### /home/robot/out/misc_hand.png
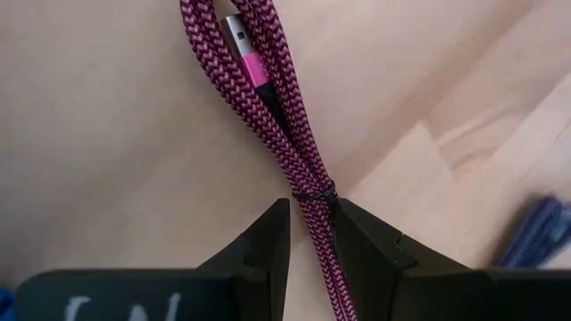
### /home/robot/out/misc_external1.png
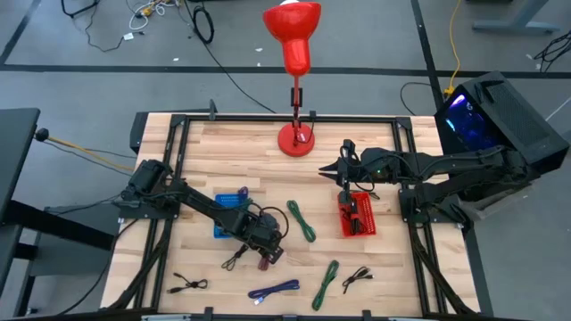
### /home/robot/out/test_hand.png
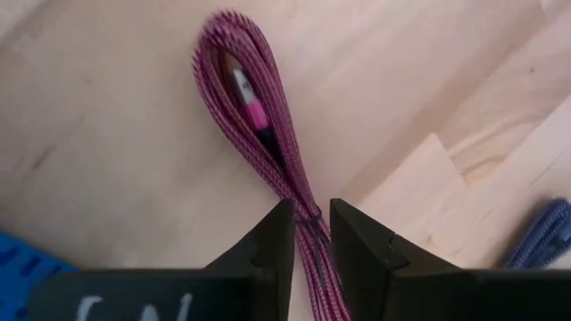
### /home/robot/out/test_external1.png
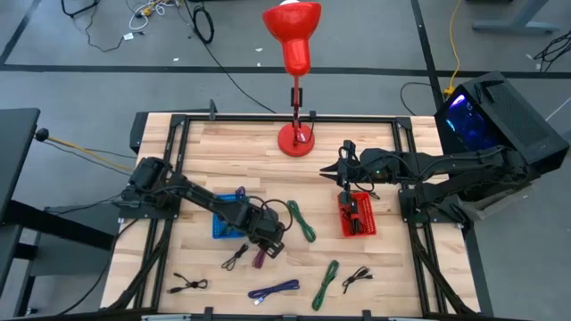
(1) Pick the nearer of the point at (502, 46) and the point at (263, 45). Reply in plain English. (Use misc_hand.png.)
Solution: Checking the point at (502, 46) against the point at (263, 45), the one with less depth is the point at (263, 45).
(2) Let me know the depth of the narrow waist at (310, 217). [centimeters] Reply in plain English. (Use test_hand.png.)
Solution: From where the picture was taken, the narrow waist at (310, 217) is about 12.7 centimetres away.
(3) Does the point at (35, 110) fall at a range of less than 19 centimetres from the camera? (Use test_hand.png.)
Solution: yes
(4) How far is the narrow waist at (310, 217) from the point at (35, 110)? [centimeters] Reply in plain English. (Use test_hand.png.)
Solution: Straight-line distance, the narrow waist at (310, 217) to the point at (35, 110): 10.8 centimetres.
